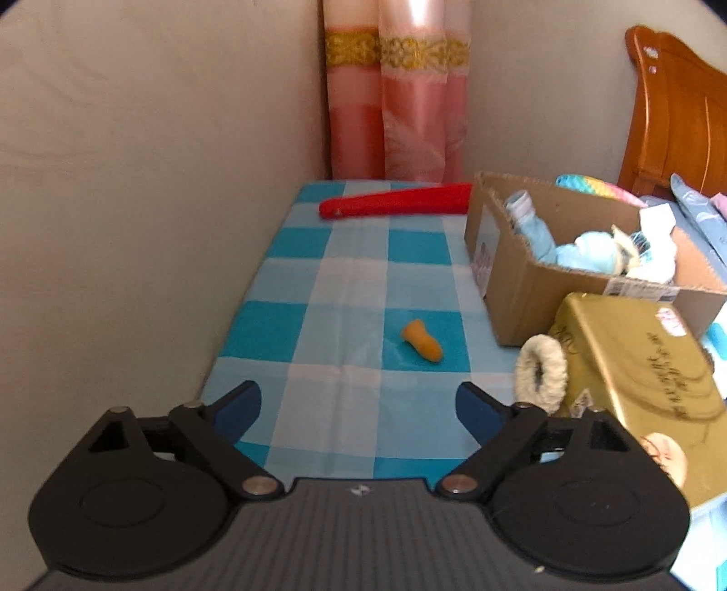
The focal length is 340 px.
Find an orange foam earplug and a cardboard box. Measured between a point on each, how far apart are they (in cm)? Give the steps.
Orange foam earplug: at (415, 333), depth ≈ 21.1 cm
Cardboard box: at (523, 292), depth ≈ 17.7 cm
Gap across the image ≈ 6.4 cm
Depth gap = 21.1 - 17.7 = 3.4 cm
Distance = sqrt(gap across the image^2 + depth gap^2) = sqrt(6.4^2 + 3.4^2) = 7.2 cm
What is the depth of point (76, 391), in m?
0.092
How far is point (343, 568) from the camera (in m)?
0.038
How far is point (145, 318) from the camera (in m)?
0.140
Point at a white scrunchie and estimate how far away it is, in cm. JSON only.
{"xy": [541, 352], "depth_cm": 16.3}
